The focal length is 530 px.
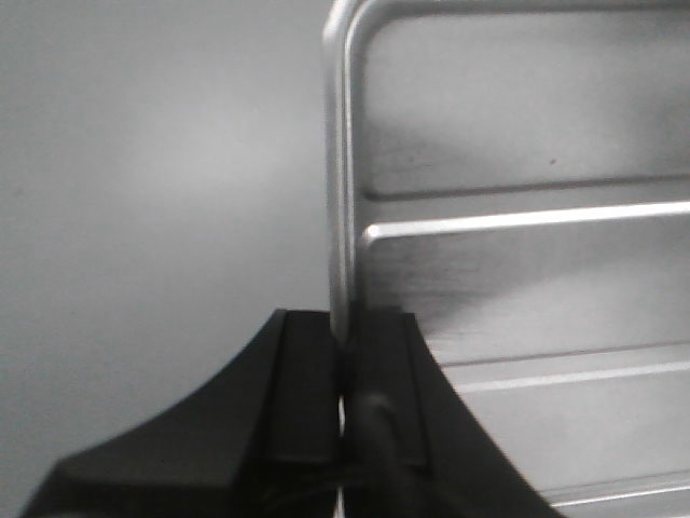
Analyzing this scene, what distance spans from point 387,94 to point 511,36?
31 millimetres

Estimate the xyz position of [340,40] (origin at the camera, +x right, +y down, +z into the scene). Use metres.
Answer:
(0.002, -0.042, 0.115)

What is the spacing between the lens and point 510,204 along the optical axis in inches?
5.05

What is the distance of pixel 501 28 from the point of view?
0.403ft

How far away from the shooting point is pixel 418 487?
6.1 centimetres

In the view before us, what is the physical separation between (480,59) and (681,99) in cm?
5.1

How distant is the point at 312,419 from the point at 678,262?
11.1cm

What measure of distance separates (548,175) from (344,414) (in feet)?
0.250

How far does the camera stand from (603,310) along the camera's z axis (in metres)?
0.137

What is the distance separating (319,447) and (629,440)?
125mm

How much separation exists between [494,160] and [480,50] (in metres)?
0.025

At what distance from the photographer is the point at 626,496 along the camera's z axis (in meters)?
0.168

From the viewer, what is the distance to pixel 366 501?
69 mm

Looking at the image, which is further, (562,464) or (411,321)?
(562,464)

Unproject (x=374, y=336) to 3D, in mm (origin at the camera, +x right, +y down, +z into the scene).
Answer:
(8, 20, 103)

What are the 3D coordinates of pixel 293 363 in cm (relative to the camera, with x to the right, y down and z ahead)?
(-0.7, 2.3, 9.7)

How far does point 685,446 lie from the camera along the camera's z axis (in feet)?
0.525

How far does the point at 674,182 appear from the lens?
13.4 cm

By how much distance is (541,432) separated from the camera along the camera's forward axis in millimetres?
150
